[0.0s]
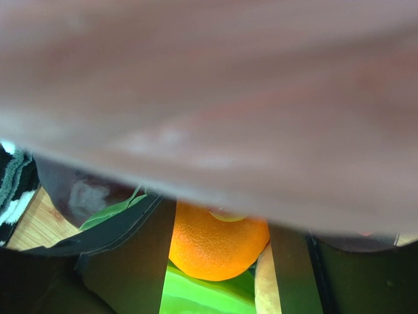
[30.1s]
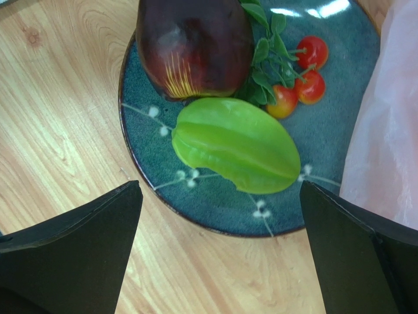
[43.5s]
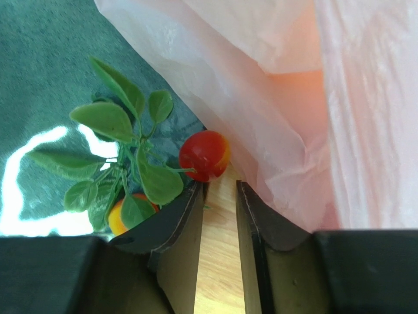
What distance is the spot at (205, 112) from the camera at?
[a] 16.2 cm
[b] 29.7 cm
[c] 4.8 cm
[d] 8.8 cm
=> a
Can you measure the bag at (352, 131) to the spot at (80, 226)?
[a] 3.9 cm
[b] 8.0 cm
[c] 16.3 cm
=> c
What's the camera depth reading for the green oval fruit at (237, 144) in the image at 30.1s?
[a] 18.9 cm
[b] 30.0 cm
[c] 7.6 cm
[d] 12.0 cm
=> a
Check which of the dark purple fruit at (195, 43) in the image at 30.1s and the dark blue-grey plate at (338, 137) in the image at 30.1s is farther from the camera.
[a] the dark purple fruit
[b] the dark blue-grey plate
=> b
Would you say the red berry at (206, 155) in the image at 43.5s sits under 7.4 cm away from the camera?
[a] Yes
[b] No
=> b
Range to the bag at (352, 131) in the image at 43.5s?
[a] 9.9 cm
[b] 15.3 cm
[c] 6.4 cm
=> b
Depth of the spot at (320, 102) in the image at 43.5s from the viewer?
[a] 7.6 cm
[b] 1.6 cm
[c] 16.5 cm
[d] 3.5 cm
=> c
